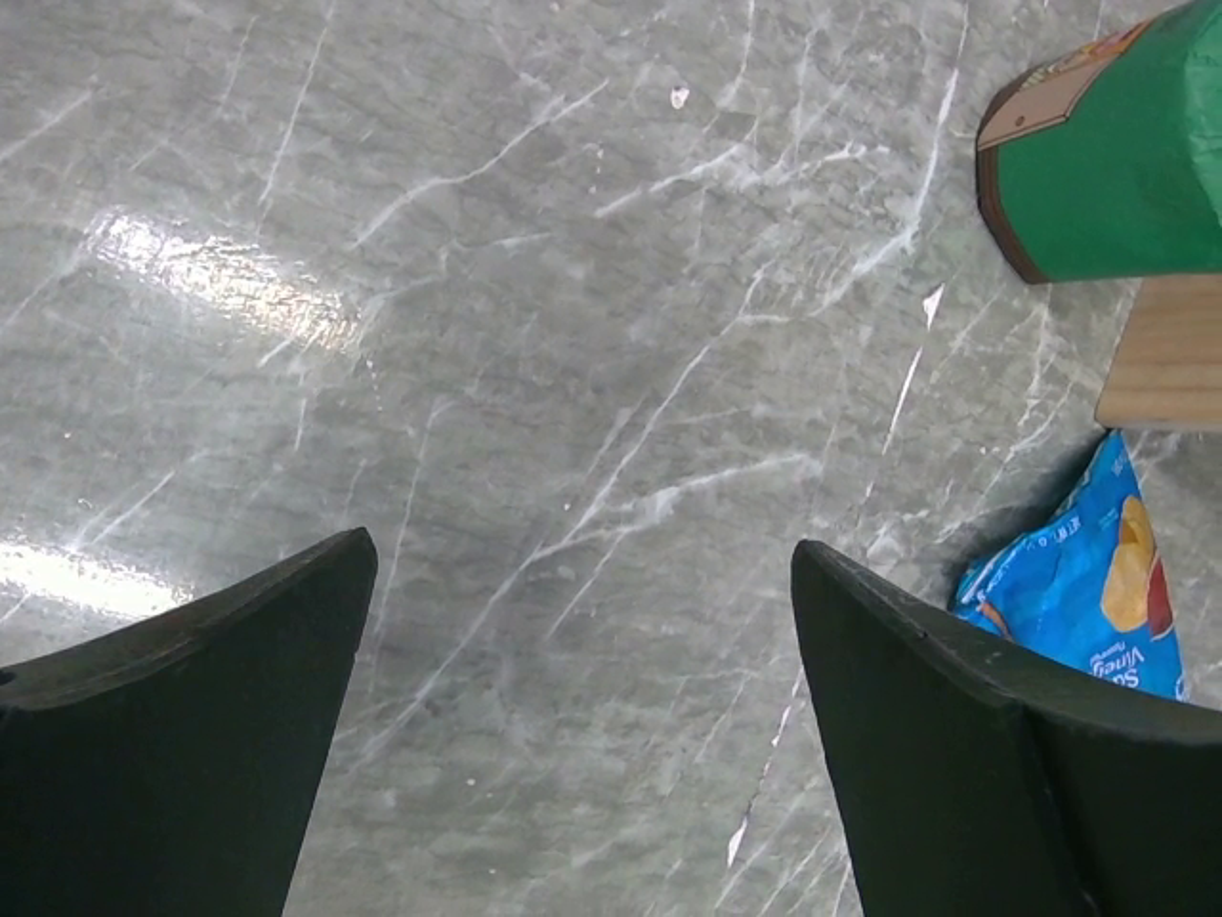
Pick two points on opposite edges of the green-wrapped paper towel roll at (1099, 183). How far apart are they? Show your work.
Real size: about 11.2 cm
Edges: (1099, 41), (1099, 277)
Apparent size = 277 - 41 = 236 px
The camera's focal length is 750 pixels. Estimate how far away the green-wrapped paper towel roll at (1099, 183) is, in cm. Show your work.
Depth = focal length * real size / apparent size = 750 * 11.2 / 236 = 35.6 cm
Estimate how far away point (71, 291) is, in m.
0.251
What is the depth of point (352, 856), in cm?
30.5
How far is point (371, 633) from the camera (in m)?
0.300
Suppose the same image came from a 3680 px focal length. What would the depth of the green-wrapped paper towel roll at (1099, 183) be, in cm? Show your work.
Depth = focal length * real size / apparent size = 3680 * 11.2 / 236 = 174.6 cm
